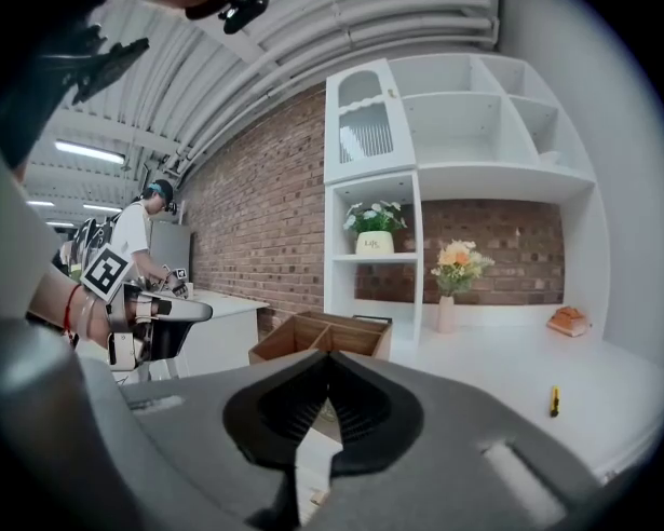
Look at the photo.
### what depth is the spot at 188,268 at
(Unit: centimetres) Digits only.
163.7

### what depth is the spot at 450,377 at
(Unit: centimetres) Digits only.
25.2

### what depth is the spot at 418,254 at
(Unit: centimetres) Digits only.
40.1

### what depth is the spot at 256,171 at
(Unit: centimetres) Digits only.
118.8

### what depth is the spot at 278,198 at
(Unit: centimetres) Digits only.
106.0

### what depth is the spot at 262,245 at
(Unit: centimetres) Digits only.
110.8

